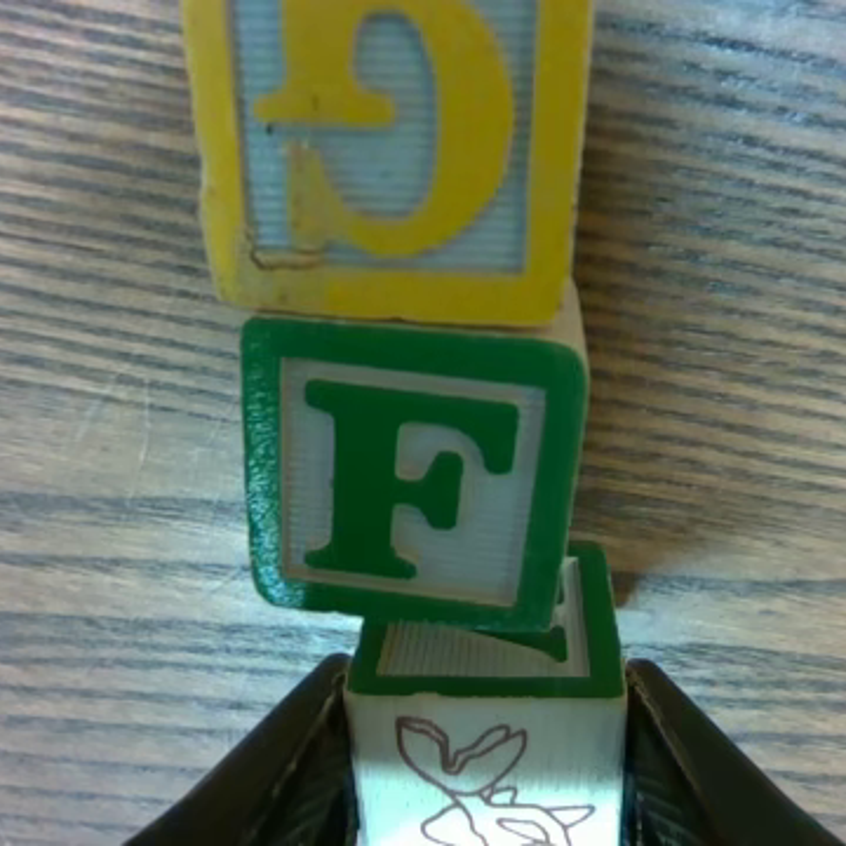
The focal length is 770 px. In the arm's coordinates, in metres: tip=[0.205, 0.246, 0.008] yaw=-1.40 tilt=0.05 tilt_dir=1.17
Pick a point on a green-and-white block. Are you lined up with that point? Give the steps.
Green-and-white block: pixel (489, 750)
Where the gripper would land: (485, 700)
Gap right in the image: about 0.001 m
Gap up in the image: about 0.006 m, after correcting for the viewing angle (in raw pixels, the point is below the landing spot)
Image right, in the arm's axes = (cos(yaw), sin(yaw)) = (cos(-1.40), sin(-1.40)) = (0.170, -0.985)
Image up, in the arm's axes = (-sin(yaw), cos(yaw)) = (0.985, 0.170)
Move = gap right * image right + gap up * image up = 0.001 * (0.170, -0.985) + 0.006 * (0.985, 0.170) = (0.006, 0.000) m
Goal = tip + move = (0.205, 0.246) + (0.006, 0.000) = (0.211, 0.246) m
Length of the move = sqrt(0.006^2 + 0.000^2) = 0.006 m
Lined up (within 0.02 m)? 0.006 < 0.02, so yes
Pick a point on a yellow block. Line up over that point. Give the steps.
Yellow block: pixel (388, 151)
Where the gripper would land: (485, 700)
Gap right in the image: about -0.007 m
Gap up in the image: about 0.066 m
Image right, in the arm's axes = (cos(yaw), sin(yaw)) = (cos(-1.40), sin(-1.40)) = (0.170, -0.985)
Image up, in the arm's axes = (-sin(yaw), cos(yaw)) = (0.985, 0.170)
Move = gap right * image right + gap up * image up = -0.007 * (0.170, -0.985) + 0.066 * (0.985, 0.170) = (0.064, 0.018) m
Goal = tip + move = (0.205, 0.246) + (0.064, 0.018) = (0.269, 0.264) m
Length of the move = sqrt(0.064^2 + 0.018^2) = 0.066 m
Lined up to begin with (within 0.02 m)? 0.066 >= 0.02, so no
